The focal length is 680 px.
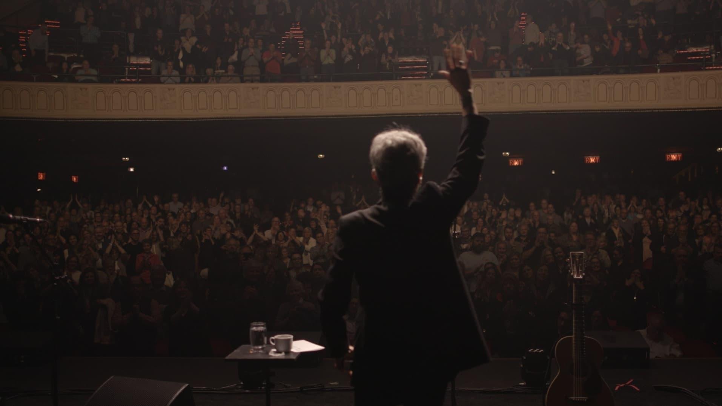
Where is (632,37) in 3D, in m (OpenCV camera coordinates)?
(4.47, -2.73, 11.23)

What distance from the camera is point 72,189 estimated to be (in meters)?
11.9

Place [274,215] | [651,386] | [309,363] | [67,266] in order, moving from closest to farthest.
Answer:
[651,386] < [309,363] < [67,266] < [274,215]

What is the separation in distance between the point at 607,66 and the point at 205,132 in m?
6.73

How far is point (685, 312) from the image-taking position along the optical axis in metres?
8.07

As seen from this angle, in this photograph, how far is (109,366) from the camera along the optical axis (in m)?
7.84

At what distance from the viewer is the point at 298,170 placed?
12523mm

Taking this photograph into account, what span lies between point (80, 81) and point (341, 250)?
10434 mm

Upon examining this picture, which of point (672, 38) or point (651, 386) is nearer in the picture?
point (651, 386)

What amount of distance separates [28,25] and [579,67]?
31.5 ft

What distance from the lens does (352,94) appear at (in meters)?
11.1

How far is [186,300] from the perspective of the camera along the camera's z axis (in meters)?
8.29

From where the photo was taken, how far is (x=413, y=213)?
1.78 m

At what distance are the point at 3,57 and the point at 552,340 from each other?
949cm

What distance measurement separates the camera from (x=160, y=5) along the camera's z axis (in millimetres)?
12227

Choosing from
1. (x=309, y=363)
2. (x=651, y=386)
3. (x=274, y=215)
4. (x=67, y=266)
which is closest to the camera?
(x=651, y=386)

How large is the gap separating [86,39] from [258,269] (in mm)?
5696

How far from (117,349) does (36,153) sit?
559 cm

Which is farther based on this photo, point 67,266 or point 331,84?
point 331,84

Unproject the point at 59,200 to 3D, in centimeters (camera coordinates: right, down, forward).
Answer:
(-483, -4, 1093)

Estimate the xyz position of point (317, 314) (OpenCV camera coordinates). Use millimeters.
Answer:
(-525, 1345, 8211)

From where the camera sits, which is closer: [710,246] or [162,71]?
[710,246]

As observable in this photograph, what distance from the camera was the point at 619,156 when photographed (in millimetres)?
12062
